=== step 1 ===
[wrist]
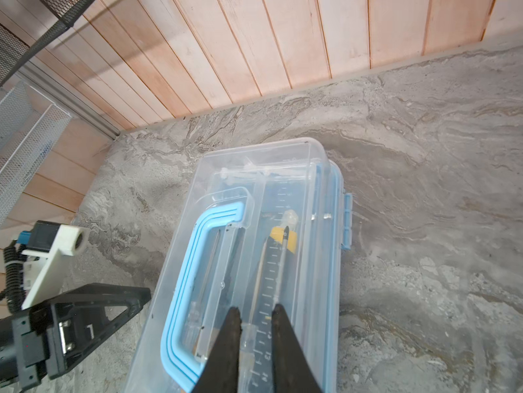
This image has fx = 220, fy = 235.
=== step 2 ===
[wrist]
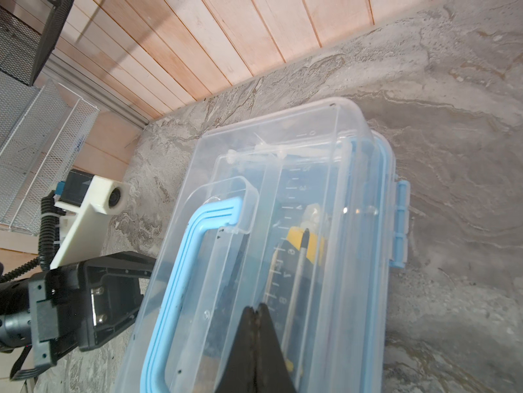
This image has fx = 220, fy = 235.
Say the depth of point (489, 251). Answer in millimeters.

roughly 160 millimeters

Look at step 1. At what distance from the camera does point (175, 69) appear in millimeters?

roughly 474 millimeters

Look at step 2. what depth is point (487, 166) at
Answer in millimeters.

roughly 177 millimeters

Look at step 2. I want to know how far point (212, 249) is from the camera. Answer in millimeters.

roughly 150 millimeters

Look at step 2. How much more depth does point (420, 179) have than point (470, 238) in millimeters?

roughly 31 millimeters

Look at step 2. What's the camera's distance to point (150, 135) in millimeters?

roughly 634 millimeters

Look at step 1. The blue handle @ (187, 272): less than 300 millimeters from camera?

yes

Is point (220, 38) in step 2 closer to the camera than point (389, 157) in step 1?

no

